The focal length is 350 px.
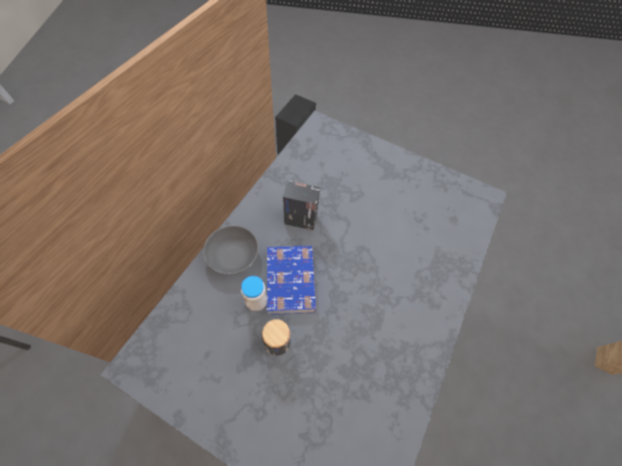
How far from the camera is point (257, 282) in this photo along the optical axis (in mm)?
900

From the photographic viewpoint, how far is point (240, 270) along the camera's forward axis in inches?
40.31

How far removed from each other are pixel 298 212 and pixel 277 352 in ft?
1.33

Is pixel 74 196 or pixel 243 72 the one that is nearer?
pixel 74 196

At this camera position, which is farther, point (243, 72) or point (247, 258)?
point (243, 72)

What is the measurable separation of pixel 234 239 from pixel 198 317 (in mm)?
257

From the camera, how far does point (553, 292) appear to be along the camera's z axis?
6.727ft

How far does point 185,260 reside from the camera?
1448 mm

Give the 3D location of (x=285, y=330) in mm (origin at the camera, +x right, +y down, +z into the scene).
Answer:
(-63, 240, 853)

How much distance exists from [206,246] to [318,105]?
6.683 ft

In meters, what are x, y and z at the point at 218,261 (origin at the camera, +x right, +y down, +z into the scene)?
(-0.280, 0.087, 1.048)

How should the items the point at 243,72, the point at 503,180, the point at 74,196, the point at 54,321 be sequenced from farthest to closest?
the point at 503,180
the point at 243,72
the point at 54,321
the point at 74,196

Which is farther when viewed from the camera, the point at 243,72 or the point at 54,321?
the point at 243,72

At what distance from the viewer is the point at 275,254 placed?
1037mm

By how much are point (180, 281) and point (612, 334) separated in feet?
7.57

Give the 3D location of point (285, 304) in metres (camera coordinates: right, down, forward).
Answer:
(-0.072, 0.198, 0.965)

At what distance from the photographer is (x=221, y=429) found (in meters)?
0.84

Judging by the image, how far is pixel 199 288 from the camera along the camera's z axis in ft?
3.32

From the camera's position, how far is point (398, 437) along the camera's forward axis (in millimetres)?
851

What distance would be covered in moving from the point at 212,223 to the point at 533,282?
1.88 meters

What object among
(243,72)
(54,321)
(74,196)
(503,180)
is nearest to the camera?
(74,196)

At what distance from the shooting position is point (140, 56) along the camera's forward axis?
2.707 feet

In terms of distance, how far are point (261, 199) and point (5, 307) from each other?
715mm
